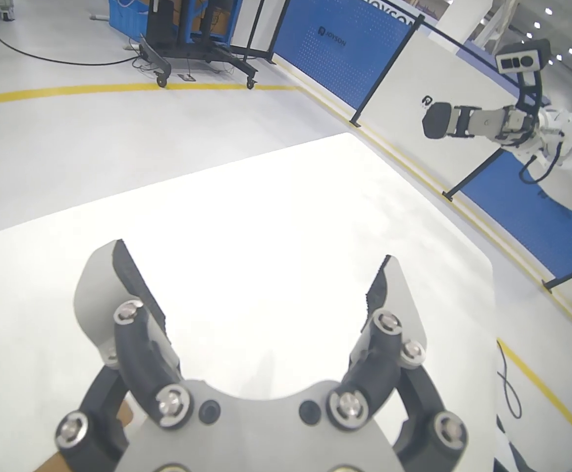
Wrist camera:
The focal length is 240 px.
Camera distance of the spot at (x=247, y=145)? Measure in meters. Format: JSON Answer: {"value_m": 1.687}
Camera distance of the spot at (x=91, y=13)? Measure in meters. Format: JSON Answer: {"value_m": 2.030}
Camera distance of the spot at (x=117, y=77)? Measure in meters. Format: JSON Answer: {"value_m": 1.518}
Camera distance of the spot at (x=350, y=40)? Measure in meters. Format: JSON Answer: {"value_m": 2.741}
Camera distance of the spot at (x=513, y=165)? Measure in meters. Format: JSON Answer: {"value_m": 2.508}
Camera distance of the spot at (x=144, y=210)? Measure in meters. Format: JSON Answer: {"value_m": 0.273}
